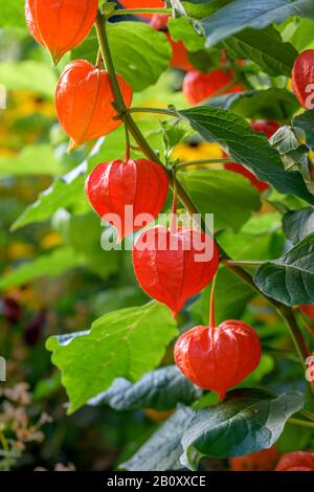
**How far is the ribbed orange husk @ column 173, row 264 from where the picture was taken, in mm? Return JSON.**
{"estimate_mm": 678}

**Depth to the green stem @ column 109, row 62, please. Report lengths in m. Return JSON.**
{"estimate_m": 0.695}

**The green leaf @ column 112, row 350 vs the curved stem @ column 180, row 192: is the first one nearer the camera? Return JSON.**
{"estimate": false}

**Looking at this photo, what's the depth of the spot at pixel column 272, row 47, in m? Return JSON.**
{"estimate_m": 0.732}

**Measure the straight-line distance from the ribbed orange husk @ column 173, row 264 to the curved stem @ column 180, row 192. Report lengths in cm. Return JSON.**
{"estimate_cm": 6.5}

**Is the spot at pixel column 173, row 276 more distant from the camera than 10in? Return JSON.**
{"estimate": true}

